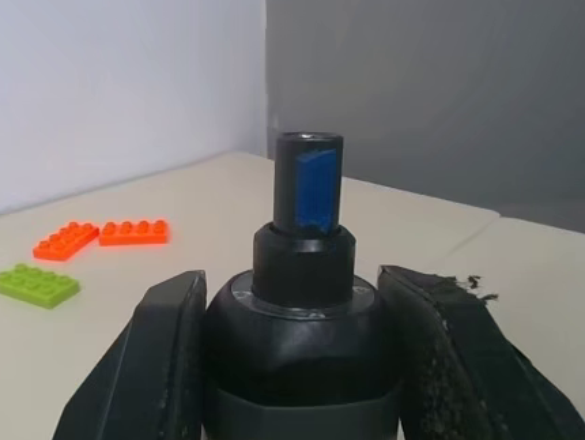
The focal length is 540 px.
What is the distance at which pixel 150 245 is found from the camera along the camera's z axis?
500 mm

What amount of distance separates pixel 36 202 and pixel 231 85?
0.346 metres

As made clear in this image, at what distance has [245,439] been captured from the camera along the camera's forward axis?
80 millimetres

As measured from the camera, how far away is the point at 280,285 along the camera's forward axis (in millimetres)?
82

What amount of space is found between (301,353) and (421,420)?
2.0 cm

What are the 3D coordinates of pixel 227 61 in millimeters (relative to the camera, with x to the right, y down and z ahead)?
(-98, -235, 804)

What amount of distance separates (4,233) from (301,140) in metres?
0.533

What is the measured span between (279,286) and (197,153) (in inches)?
29.01

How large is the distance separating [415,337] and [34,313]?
366mm

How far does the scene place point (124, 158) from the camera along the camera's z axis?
27.56 inches

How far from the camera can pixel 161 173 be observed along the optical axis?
73.9cm

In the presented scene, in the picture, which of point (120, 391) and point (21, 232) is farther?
point (21, 232)

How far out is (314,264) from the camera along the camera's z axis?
0.081 metres

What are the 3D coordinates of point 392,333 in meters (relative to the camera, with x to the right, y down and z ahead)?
(0.016, 0.018, 0.086)

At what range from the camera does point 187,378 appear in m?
0.071

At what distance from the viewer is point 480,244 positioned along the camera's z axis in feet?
1.677

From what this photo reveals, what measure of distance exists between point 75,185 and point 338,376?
63.9cm

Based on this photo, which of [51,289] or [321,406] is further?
[51,289]

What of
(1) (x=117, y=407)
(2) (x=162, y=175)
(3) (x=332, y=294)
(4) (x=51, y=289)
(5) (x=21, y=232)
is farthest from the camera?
(2) (x=162, y=175)

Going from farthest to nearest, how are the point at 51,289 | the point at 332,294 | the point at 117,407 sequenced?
the point at 51,289 → the point at 332,294 → the point at 117,407

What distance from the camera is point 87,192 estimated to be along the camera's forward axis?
65.7 cm

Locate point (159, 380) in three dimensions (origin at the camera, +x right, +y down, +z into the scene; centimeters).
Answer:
(-1.6, 2.0, 6.4)

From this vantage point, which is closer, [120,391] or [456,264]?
[120,391]
